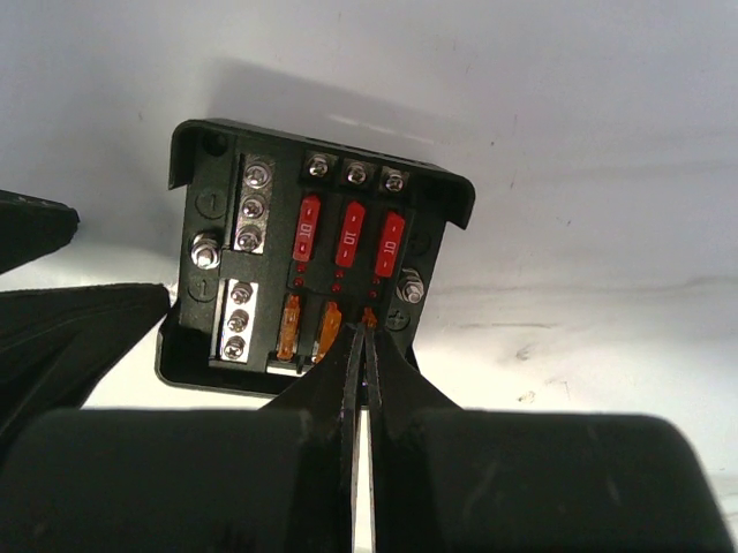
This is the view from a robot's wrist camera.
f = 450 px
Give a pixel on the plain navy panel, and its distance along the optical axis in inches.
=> Plain navy panel not visible.
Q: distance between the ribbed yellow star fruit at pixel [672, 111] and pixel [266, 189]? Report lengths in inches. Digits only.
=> Ribbed yellow star fruit not visible.
